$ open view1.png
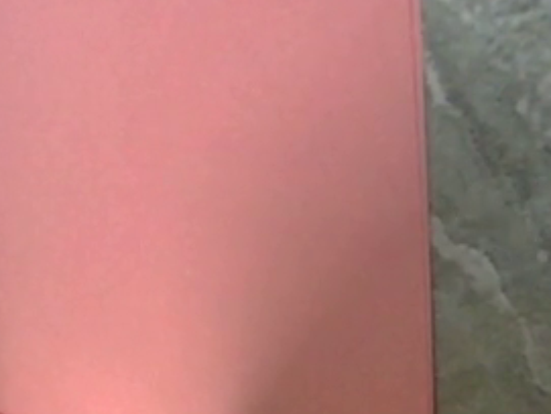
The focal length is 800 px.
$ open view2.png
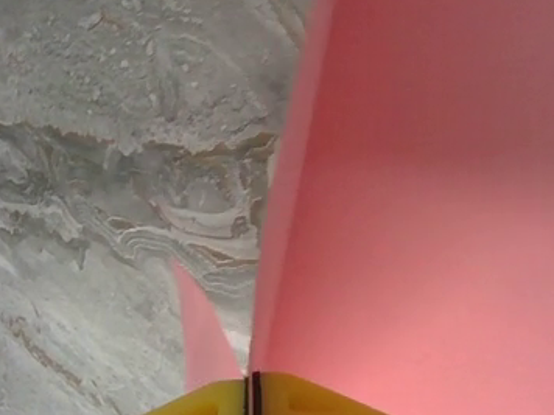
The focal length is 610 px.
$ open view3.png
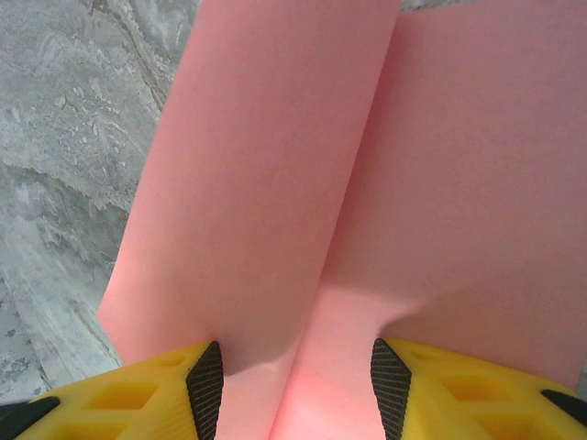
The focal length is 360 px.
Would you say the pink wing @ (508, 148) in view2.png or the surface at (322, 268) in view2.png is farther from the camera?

The surface at (322, 268) in view2.png lies farther out.

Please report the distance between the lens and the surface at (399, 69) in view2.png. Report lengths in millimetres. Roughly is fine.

The depth is 167 mm.

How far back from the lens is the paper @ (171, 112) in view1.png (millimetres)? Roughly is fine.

Looks like 86 mm.

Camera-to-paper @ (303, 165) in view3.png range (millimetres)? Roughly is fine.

Depth: 86 mm.

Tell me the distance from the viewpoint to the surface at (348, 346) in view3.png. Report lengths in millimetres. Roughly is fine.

Maybe 95 mm.

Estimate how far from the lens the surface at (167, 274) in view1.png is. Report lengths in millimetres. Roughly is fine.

Looks like 92 mm.

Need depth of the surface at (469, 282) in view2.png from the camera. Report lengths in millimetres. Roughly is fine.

173 mm.

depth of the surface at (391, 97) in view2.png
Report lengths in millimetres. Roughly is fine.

Close to 170 mm.

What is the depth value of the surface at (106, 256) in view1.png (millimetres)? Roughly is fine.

Estimated at 98 mm.

